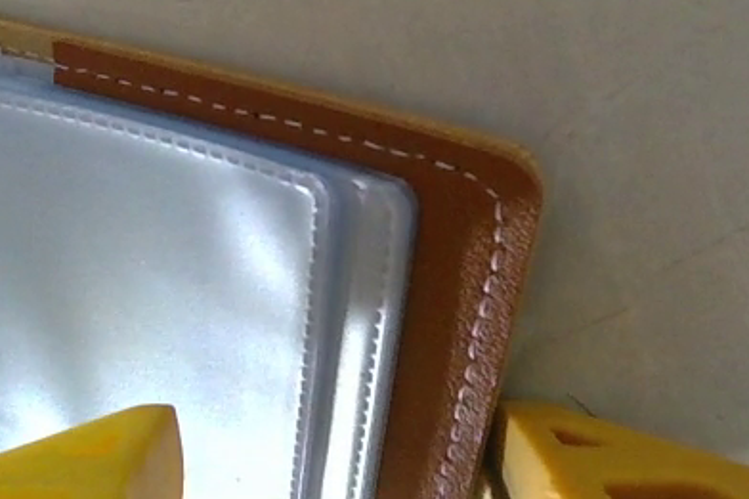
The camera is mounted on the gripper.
Q: Tell me whether the card holder at (470, 186) sits left of the fingers. True or false?
A: False.
